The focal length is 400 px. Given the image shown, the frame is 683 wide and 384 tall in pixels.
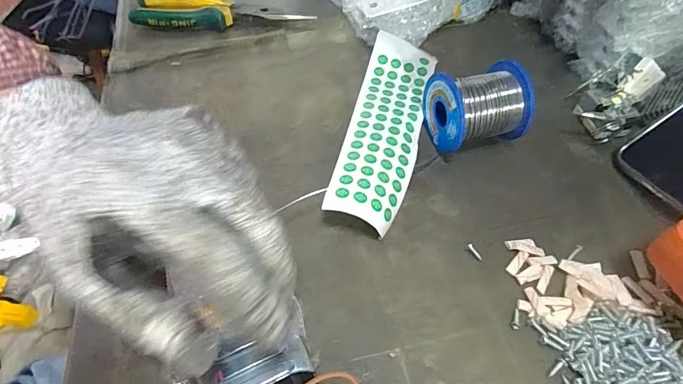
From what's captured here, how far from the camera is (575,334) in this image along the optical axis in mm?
251

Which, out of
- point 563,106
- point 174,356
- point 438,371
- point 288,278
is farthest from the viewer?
point 563,106

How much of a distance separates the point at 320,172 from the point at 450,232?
11.2 cm

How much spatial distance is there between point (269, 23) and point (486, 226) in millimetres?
312

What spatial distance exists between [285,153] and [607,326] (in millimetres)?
257

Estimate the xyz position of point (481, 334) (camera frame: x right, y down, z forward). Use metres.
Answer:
(0.088, 0.090, 0.253)

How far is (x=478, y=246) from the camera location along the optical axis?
0.950 ft

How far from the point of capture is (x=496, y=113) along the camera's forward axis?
31.6 cm

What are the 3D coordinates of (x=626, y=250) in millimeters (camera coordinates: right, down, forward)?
(203, 42, 289)

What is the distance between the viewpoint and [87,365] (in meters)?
0.232

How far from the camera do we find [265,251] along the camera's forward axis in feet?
0.496

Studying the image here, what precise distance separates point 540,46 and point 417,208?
26.2 centimetres

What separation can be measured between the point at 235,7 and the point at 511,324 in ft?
1.330

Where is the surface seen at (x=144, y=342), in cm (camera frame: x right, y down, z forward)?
(-7.3, 5.6, 14.4)

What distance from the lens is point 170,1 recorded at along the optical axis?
43.9 centimetres

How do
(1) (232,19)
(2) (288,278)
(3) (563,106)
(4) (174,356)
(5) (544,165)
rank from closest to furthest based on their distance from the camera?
(4) (174,356) < (2) (288,278) < (5) (544,165) < (3) (563,106) < (1) (232,19)

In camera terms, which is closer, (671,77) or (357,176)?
(357,176)

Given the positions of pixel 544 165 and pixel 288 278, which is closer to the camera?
pixel 288 278

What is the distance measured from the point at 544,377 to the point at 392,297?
9.9 centimetres

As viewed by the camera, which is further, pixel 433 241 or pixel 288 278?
pixel 433 241

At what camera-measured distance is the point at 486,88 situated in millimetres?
317

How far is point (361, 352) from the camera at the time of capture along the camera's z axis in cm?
24.6

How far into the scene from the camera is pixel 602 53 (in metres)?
0.375
